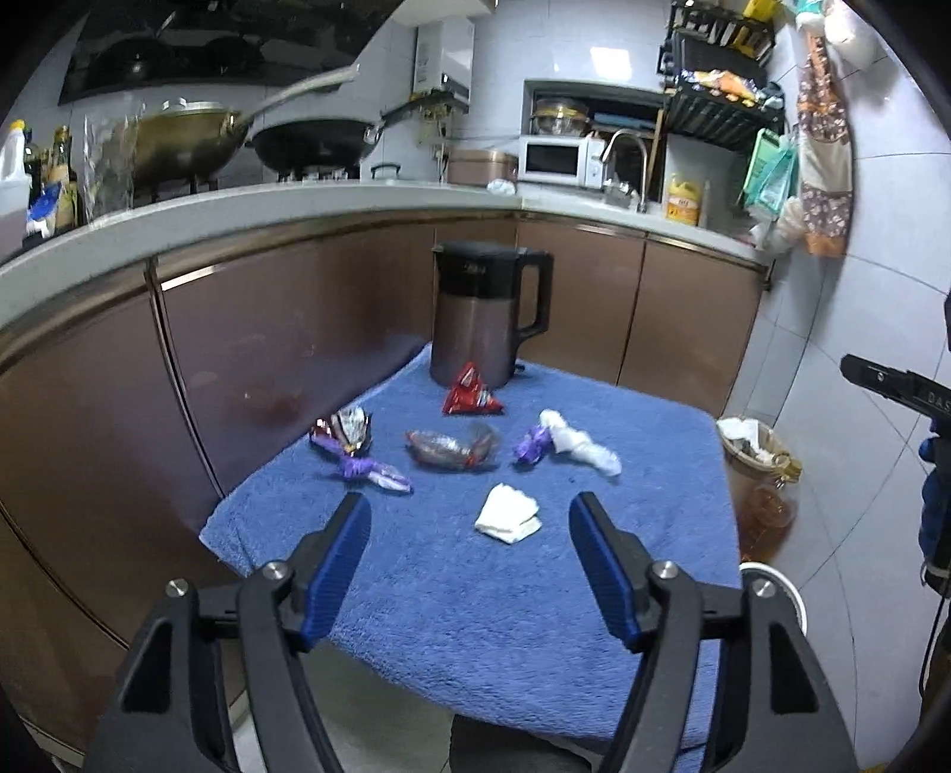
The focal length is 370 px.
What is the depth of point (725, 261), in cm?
92.0
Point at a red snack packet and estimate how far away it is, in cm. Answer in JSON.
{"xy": [467, 395], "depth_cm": 54.8}
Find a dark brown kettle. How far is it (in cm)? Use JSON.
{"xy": [480, 275], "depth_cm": 53.3}
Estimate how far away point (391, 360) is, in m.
0.666
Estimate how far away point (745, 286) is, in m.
0.921
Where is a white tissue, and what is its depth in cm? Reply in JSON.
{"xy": [569, 441], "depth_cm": 46.5}
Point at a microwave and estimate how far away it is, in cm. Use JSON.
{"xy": [556, 159], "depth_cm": 140.7}
